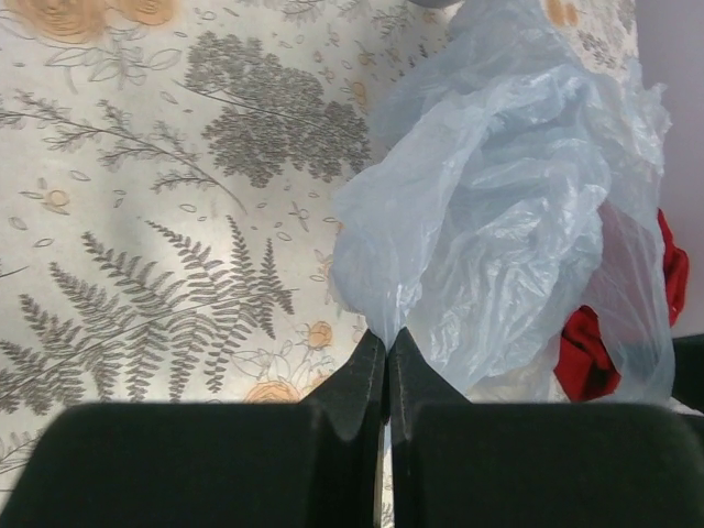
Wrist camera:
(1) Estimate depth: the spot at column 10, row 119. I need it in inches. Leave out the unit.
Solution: 8.7
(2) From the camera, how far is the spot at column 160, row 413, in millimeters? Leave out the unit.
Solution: 35
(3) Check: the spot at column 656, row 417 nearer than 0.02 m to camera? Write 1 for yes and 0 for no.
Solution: 0
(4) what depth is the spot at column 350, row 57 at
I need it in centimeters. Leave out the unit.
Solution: 33.7
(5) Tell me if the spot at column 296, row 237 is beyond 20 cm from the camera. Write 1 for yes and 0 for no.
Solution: 1
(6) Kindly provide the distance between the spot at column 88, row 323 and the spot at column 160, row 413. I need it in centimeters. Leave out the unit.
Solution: 22.9
